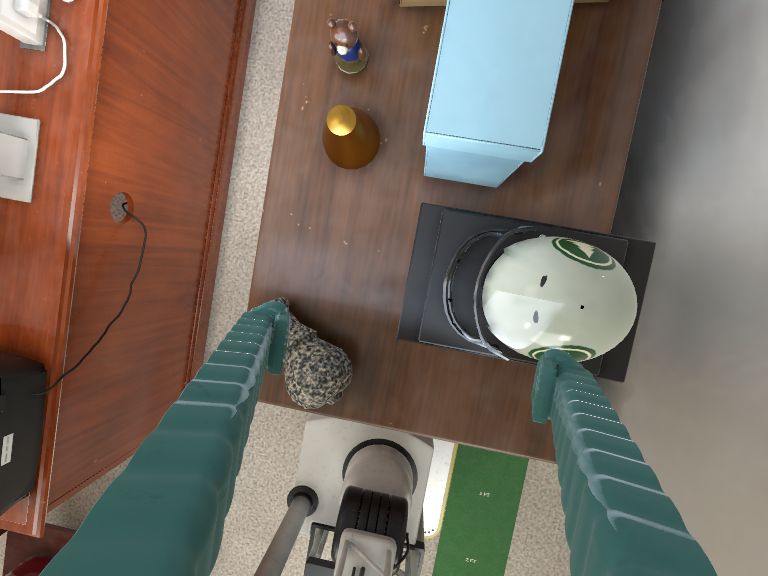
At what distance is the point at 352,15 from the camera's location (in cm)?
60.0

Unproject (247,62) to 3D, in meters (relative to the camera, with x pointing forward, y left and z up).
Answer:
(1.667, 0.574, 0.948)

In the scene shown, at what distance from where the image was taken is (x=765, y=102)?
466 millimetres

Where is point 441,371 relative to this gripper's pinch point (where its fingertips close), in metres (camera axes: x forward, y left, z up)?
(0.325, -0.071, -0.080)

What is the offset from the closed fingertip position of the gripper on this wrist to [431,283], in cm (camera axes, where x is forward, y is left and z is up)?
(14.2, -3.4, 5.6)

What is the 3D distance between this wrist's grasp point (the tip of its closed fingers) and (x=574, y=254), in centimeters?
16.3

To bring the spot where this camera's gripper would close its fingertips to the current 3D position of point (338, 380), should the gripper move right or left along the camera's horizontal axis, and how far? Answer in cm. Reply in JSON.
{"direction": "left", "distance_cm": 8.2}

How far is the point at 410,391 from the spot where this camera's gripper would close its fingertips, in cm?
35.0

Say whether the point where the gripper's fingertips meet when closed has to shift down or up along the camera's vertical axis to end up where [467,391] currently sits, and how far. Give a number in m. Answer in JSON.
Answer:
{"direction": "down", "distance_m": 0.111}

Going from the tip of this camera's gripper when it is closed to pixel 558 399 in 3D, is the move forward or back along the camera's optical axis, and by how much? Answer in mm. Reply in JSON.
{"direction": "back", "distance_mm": 75}

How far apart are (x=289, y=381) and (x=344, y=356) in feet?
0.279

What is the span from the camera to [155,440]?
0.321 feet

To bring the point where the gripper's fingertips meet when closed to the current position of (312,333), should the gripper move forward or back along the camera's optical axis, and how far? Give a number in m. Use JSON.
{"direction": "forward", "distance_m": 0.288}

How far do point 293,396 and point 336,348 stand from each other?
0.296 feet

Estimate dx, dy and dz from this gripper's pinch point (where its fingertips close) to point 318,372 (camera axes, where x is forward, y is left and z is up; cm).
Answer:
(24.5, 10.9, -6.5)

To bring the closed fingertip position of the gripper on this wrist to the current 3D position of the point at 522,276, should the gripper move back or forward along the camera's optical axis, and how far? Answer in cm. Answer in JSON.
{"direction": "forward", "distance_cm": 3.5}

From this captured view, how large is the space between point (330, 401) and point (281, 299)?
169mm

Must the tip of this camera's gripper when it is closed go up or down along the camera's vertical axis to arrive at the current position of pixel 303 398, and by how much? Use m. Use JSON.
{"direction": "down", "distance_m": 0.102}

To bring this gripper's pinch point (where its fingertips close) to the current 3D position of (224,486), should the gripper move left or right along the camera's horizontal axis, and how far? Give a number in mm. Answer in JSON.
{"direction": "left", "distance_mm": 57}

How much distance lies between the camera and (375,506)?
0.843m
